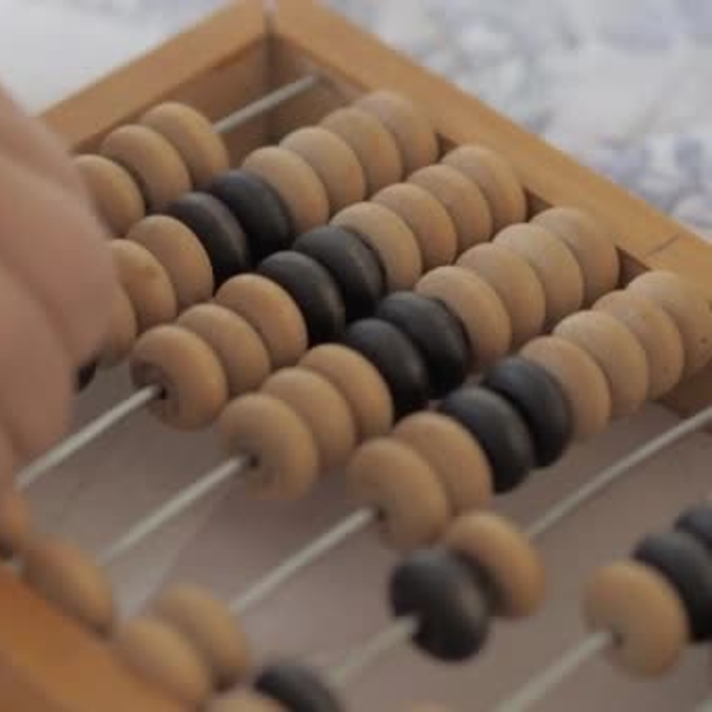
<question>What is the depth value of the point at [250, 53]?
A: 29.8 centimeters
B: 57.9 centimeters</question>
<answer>B</answer>
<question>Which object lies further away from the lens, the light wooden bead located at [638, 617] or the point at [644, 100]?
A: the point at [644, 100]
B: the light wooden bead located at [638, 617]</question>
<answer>A</answer>
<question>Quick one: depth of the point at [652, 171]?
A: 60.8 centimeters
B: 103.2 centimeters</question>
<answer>A</answer>
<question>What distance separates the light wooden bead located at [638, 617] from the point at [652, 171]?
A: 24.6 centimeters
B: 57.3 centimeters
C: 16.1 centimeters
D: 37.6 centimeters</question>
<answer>C</answer>
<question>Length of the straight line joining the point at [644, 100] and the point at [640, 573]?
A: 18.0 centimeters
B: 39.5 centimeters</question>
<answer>A</answer>
